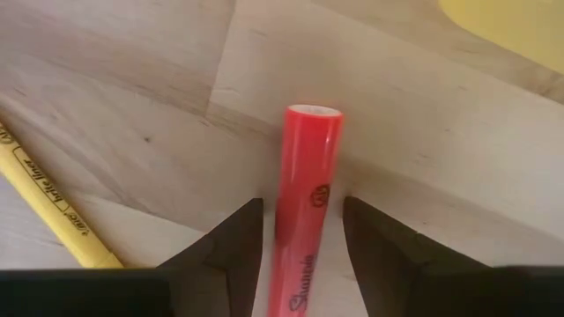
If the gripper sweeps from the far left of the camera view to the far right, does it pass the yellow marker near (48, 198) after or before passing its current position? Before
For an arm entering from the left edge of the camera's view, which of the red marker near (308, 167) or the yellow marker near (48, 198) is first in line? The yellow marker
